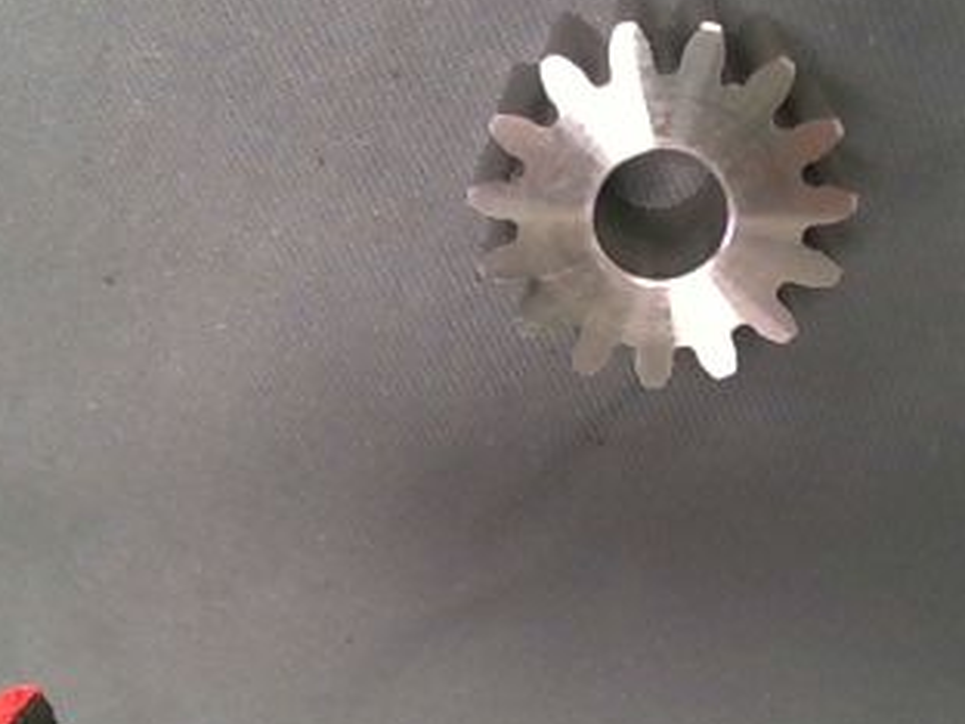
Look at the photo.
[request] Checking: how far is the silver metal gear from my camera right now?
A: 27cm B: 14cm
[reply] B
